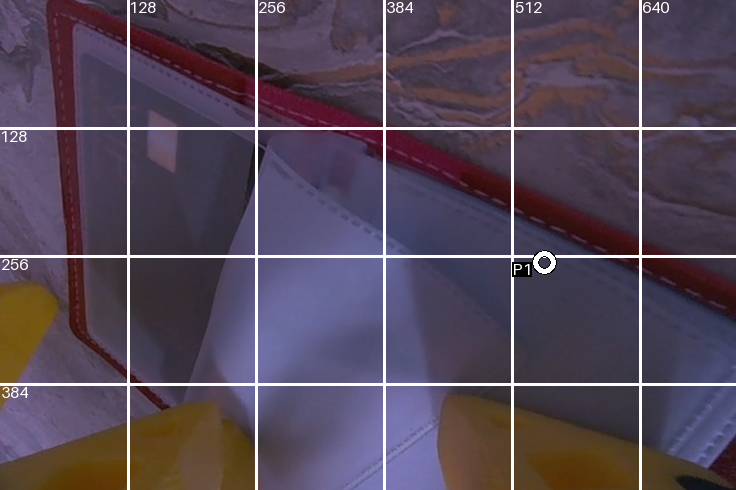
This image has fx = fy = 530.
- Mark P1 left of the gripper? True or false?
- False.
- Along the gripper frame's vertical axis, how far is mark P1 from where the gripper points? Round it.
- 3cm up.
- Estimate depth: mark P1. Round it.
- 8cm.
